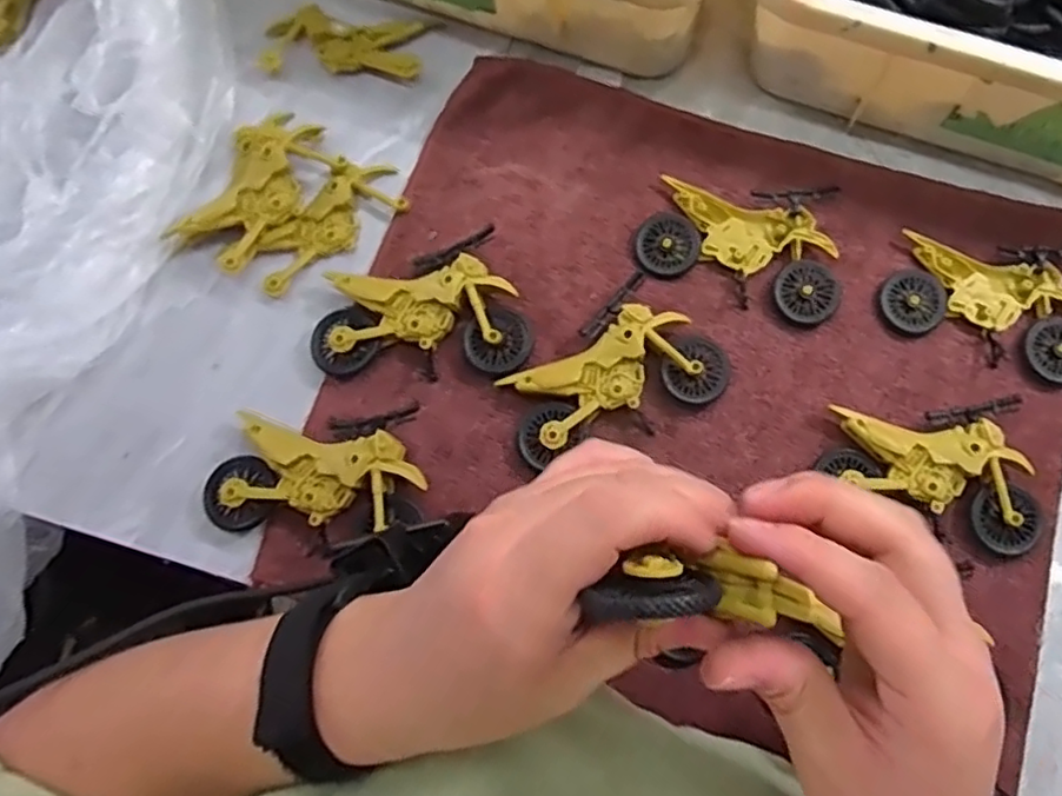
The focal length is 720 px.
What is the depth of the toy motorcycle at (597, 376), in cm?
38.6
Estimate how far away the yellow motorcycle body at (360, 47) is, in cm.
44.9
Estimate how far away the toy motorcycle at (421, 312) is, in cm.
39.6
